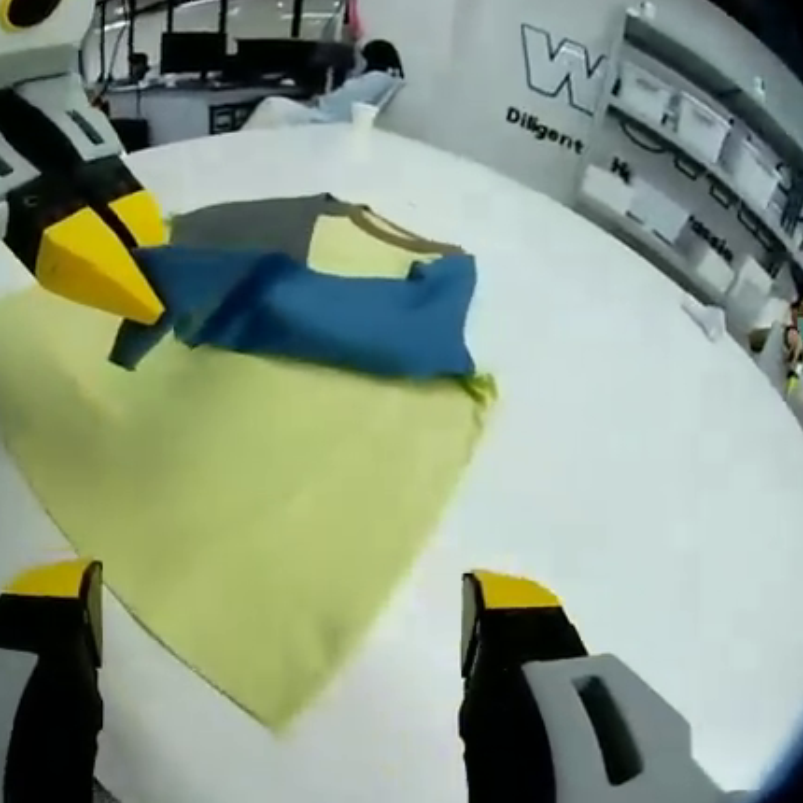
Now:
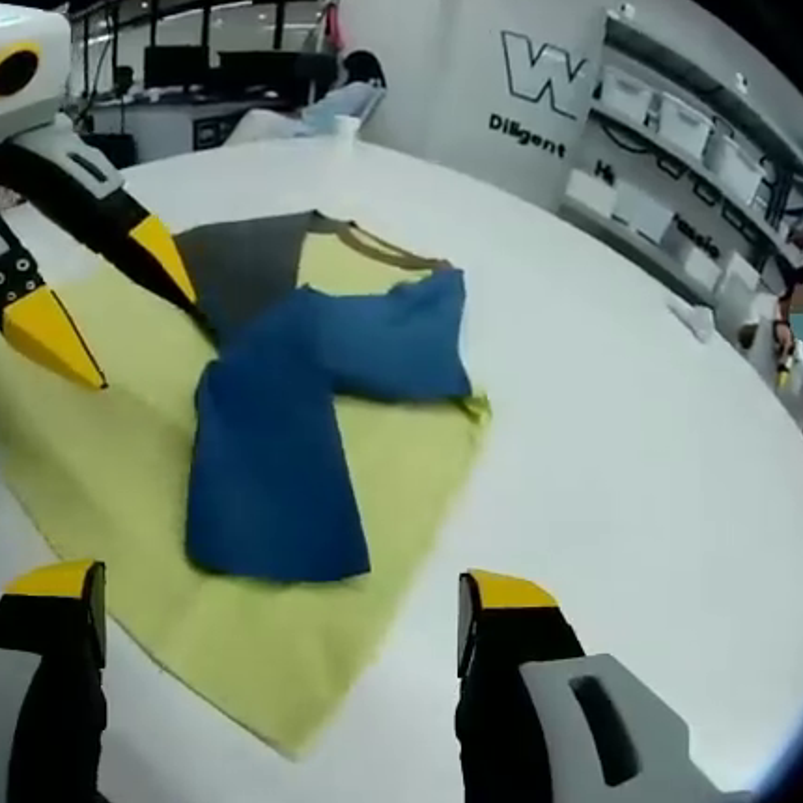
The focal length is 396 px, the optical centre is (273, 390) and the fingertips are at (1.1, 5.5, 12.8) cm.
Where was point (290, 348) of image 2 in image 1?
[294, 326]
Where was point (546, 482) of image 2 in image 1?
[550, 468]
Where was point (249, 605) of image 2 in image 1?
[244, 579]
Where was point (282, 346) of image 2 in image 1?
[286, 324]
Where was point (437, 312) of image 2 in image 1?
[446, 296]
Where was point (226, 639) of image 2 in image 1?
[219, 612]
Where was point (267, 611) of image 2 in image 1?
[262, 585]
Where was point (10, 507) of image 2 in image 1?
[13, 479]
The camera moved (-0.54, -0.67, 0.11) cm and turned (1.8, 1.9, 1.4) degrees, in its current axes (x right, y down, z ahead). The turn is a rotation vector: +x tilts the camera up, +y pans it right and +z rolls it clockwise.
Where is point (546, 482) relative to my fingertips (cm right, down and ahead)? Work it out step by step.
Match in image 1: (550, 468)
Lens distortion: significant, but it mostly cancels in the depth
With the camera's turn undone = (550, 468) rotated by (-1.8, -1.9, -1.4) degrees = (534, 473)
Parallax in x = 534 - 546 = -12 px
Pixels from centre = 534 - 273 = 261 px
Depth = (focal length * move right - pixels from centre * move ahead) / parallax = (396 * (-0.54) - 261 * 0.11) / (-12) = (-213.84 - 28.71) / (-12) = -242.55 / (-12) = 20.2 cm
Right of the camera ~ 17.2 cm
Down from the camera ~ 5.8 cm
From the fingertips = (right, down, depth) - fingertips = (17.2, 5.8, 20.2) - (1.1, 5.5, 12.8) = (16.1, 0.3, 7.4) cm
Between the fingers? no
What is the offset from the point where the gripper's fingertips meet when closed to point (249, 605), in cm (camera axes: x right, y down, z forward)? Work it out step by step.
Match in image 1: (244, 579)
Lens distortion: significant, but it mostly cancels in the depth
With the camera's turn undone = (244, 579) rotated by (-1.8, -1.9, -1.4) degrees = (235, 596)
Parallax in x = 235 - 249 = -14 px
Pixels from centre = 235 - 273 = -38 px
Depth = (focal length * move right - pixels from centre * move ahead) / parallax = (396 * (-0.54) - (-38) * 0.11) / (-14) = (-213.84 - (-4.18)) / (-14) = -209.66 / (-14) = 15.0 cm
Right of the camera ~ -1.0 cm
Down from the camera ~ 9.2 cm
From the fingertips = (right, down, depth) - fingertips = (-1.0, 9.2, 15.0) - (1.1, 5.5, 12.8) = (-2.1, 3.7, 2.2) cm
Between the fingers? no
